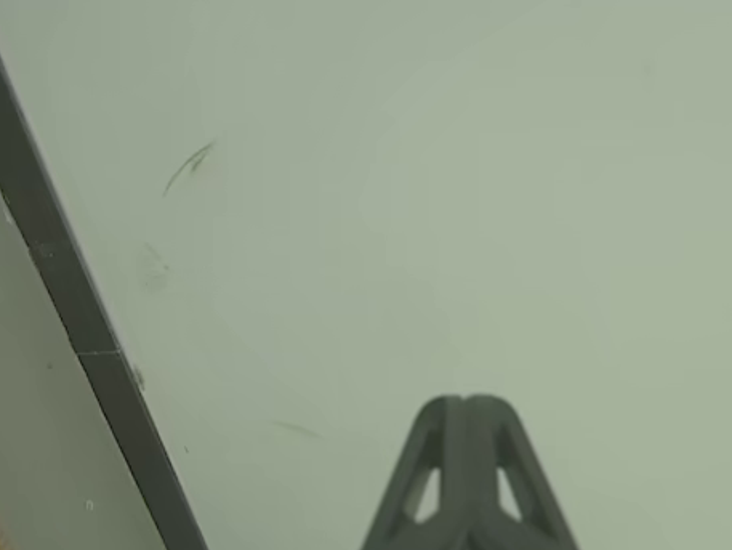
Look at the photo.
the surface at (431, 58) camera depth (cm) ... 53
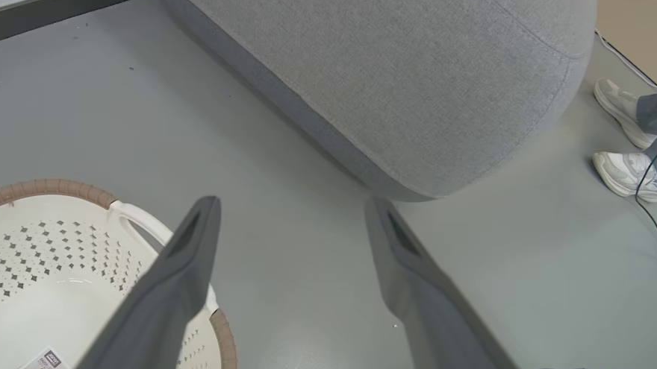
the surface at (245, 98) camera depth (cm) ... 57
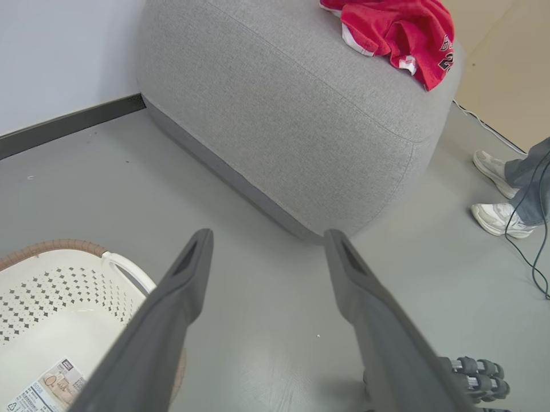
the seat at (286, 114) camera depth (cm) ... 41
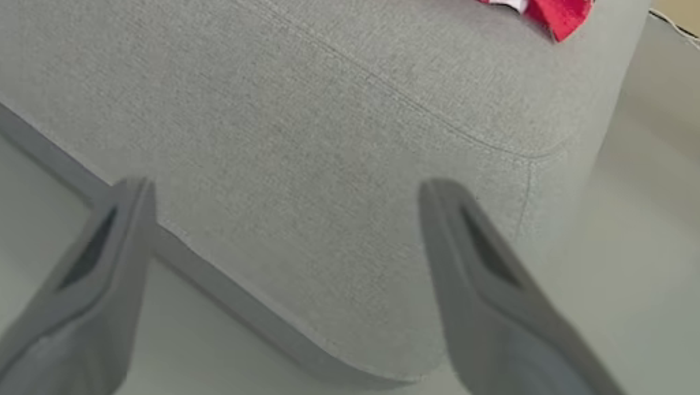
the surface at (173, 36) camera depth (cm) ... 46
